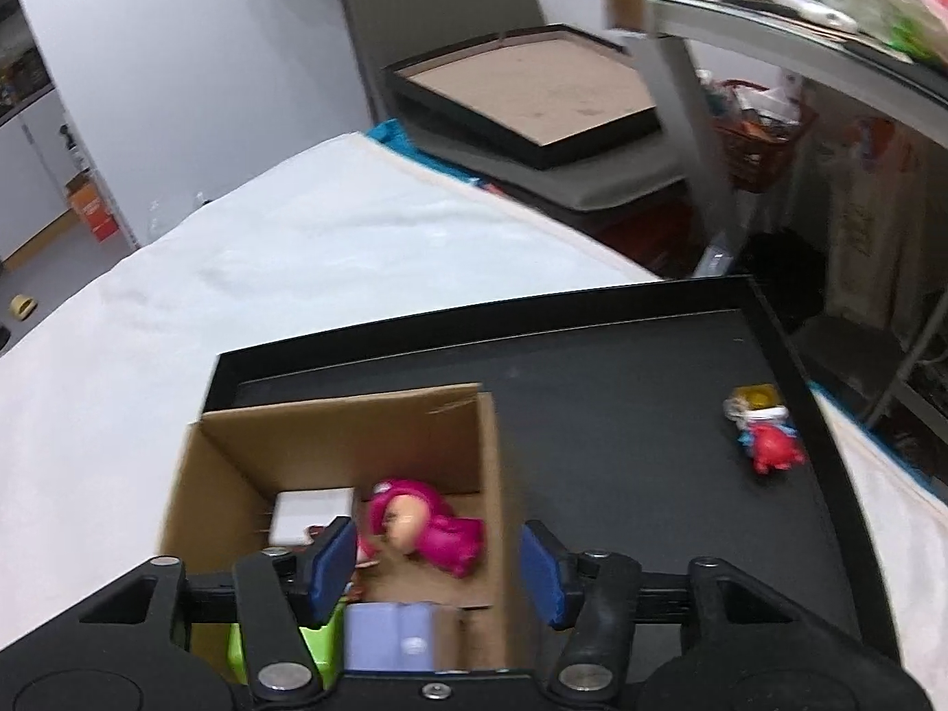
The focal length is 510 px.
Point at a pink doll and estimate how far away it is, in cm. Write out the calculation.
Pixel: (412, 515)
Edges: (373, 496), (479, 553)
Size in pixels = √((479 − 373)² + (553 − 496)²) = 120 px
True size ≈ 6.1 cm
Distance = focal length × true size ÷ size in pixels = 510 × 6.1 ÷ 120 = 25.9 cm
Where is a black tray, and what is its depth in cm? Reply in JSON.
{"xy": [611, 385], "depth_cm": 31.8}
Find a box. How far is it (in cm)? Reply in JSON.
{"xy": [435, 434], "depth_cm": 23.9}
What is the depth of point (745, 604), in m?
0.074
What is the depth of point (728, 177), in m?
0.459
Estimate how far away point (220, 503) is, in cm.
24.7
